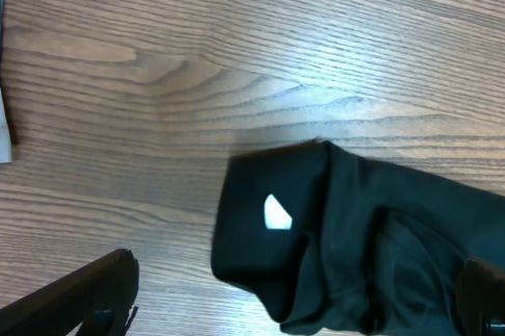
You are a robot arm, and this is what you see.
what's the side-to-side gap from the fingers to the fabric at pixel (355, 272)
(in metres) Approximately 0.052 m right.
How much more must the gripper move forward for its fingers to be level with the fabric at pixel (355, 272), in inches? Roughly 6.5 in ahead of the tips.
